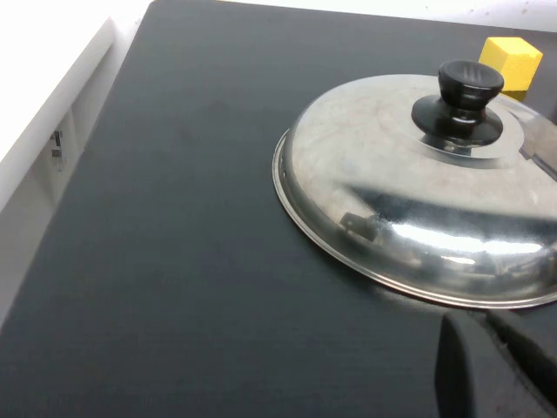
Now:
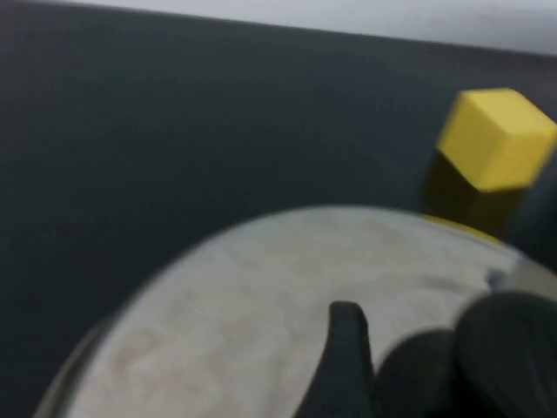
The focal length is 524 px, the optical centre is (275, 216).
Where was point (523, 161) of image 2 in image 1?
[519, 72]
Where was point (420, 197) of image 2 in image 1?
hidden
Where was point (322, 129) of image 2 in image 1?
[398, 61]
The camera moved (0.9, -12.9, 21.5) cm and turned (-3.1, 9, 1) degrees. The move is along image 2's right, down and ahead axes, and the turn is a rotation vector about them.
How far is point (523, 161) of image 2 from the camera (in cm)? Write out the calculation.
Same point in image 1: (519, 72)
Lens distortion: small
Without the rotation = (519, 72) rotated by (3.1, -9, -1) degrees = (425, 47)
Disparity in y = 47 − 161 = -114 px
Pixels from centre = 47 − 216 = -169 px
Depth = (focal length × move down − pixels from centre × move ahead) / disparity = (524 × (-12.9) − (-169) × 21.5) / (-114) = (-6759.6 − (-3633.5)) / (-114) = -3126.1 / (-114) = 27.4 cm
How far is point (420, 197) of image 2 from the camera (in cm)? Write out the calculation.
Same point in image 1: hidden, so can't triangulate
Depth by eye ≈ 27.0 cm
